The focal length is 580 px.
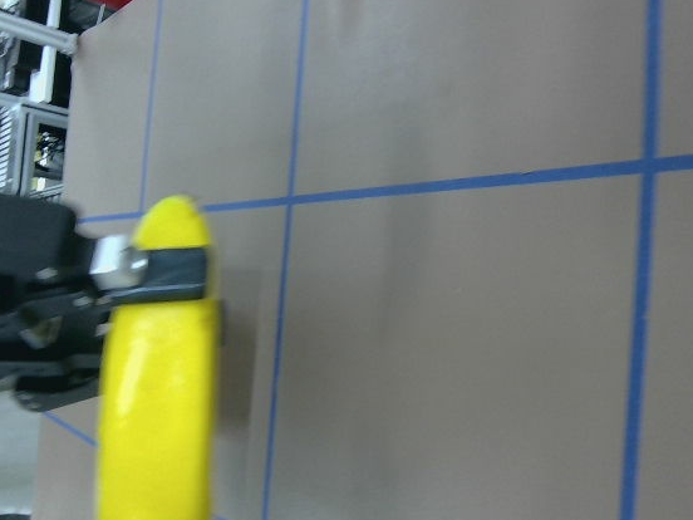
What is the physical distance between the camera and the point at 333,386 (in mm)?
611

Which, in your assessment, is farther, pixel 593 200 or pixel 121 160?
pixel 121 160

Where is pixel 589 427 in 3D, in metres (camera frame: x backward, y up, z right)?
(-0.414, -0.121, 0.175)

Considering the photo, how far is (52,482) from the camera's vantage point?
117.0cm

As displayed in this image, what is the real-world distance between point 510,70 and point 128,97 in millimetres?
797

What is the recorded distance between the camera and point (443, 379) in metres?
0.509

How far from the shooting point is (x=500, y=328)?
47.2 cm

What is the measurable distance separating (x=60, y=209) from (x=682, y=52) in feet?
1.288

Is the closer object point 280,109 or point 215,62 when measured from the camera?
point 280,109

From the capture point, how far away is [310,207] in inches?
25.91

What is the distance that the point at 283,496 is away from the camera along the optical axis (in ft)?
2.150

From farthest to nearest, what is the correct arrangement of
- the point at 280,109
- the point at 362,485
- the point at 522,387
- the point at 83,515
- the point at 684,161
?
the point at 83,515 → the point at 280,109 → the point at 362,485 → the point at 522,387 → the point at 684,161

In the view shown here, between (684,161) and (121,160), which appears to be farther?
(121,160)

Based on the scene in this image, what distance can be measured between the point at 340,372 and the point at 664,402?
1.025 ft

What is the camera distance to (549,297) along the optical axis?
443 mm

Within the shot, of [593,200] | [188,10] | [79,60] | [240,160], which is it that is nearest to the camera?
[593,200]

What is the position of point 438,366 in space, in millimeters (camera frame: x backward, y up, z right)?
(-513, -94, 82)

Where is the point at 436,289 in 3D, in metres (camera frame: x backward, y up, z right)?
(-0.522, -0.027, 0.081)

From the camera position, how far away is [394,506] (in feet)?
1.763

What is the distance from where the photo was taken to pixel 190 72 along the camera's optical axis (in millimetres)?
894

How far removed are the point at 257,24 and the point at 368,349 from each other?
465 millimetres

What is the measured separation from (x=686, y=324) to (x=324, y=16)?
0.501 metres

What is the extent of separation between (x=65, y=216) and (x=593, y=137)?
36.1 cm
